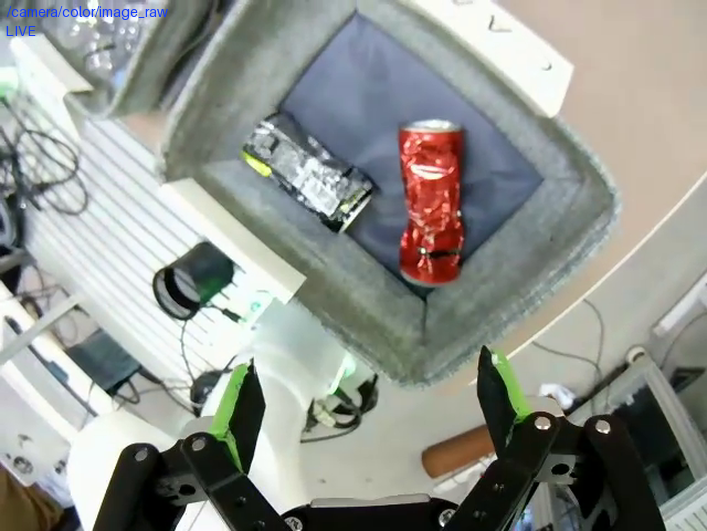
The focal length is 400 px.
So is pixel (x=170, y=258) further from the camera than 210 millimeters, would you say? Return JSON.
{"result": true}
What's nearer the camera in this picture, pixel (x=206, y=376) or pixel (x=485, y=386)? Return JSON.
{"result": "pixel (x=485, y=386)"}
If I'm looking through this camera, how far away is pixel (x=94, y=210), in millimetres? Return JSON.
{"result_mm": 512}
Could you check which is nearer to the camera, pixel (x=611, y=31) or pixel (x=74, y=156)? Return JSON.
{"result": "pixel (x=611, y=31)"}
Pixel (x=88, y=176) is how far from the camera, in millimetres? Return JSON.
{"result_mm": 491}
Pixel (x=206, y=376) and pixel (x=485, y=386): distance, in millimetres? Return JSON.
{"result_mm": 507}
